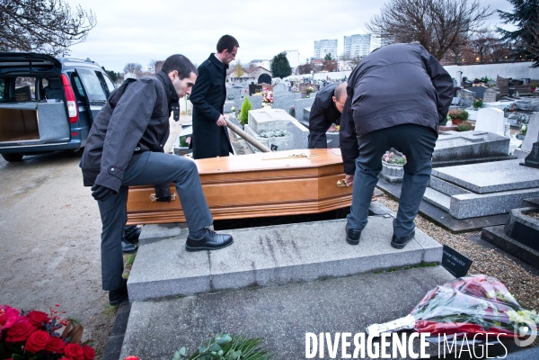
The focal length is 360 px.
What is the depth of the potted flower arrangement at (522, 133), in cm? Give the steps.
Opposite edges: (525, 124), (518, 139)
Actual size: about 37.1 cm
Apparent size = sqrt((525 - 518)^2 + (139 - 124)^2) = 17 px
Distance from the camera = focal length * actual size / apparent size = 360 * 37.1 / 17 = 785.6 cm
